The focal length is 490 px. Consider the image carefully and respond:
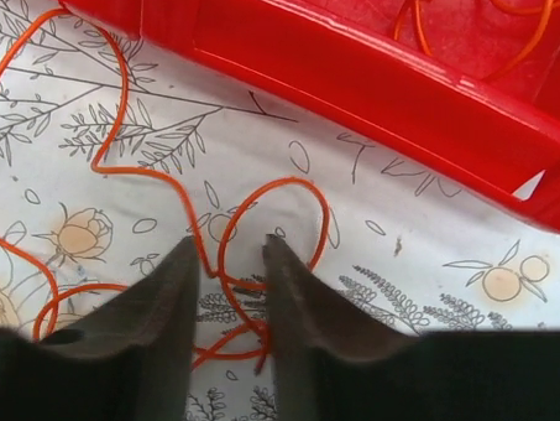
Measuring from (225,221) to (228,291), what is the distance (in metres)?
0.023

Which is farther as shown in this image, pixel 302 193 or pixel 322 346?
pixel 302 193

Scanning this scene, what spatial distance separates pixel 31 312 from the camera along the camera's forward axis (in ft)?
0.523

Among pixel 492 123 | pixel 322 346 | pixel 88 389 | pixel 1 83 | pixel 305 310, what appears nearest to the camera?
pixel 88 389

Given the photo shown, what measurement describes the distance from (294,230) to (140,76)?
0.071 meters

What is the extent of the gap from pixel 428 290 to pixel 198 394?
0.269 ft

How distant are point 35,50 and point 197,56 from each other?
2.71 inches

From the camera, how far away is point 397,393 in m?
0.040

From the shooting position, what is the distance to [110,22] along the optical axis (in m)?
0.121

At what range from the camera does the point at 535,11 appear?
147 millimetres

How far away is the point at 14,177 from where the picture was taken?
0.155 m

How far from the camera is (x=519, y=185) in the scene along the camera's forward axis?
0.123 metres

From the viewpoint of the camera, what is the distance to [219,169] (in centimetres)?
15.5

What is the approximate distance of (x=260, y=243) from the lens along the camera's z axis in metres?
0.157

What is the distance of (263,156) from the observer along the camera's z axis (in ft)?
0.507

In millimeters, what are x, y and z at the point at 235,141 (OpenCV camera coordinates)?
(-14, -22, 154)

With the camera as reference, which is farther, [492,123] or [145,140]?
[145,140]

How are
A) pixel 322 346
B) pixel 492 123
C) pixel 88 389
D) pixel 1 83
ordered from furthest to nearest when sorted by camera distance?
pixel 1 83
pixel 492 123
pixel 322 346
pixel 88 389

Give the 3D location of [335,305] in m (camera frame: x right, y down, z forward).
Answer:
(0.010, 0.017, 0.093)

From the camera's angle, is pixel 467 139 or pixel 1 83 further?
pixel 1 83

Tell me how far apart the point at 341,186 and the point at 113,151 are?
0.245 feet

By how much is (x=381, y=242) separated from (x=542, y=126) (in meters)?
0.061

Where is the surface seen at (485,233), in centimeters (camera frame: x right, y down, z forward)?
(6.4, 0.7, 15.7)
